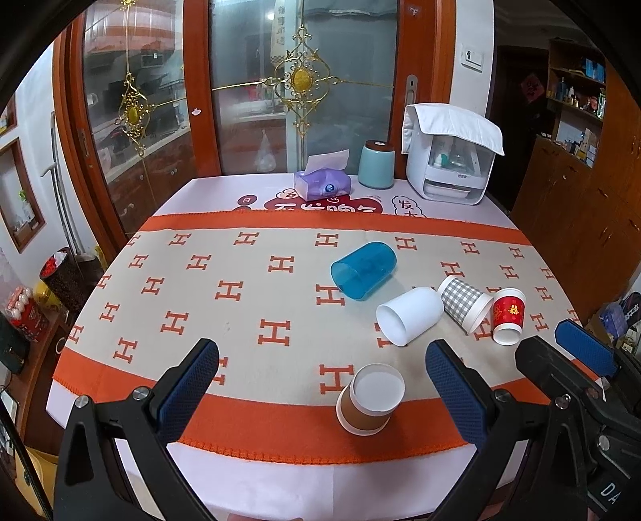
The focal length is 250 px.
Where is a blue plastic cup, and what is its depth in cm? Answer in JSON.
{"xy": [368, 266], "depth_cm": 37.7}
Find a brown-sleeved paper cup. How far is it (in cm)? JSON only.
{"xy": [365, 404], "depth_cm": 20.3}
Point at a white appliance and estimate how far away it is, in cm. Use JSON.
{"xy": [452, 145], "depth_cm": 56.9}
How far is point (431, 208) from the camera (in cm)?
64.3
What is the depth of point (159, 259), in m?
0.461
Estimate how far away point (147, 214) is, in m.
1.078
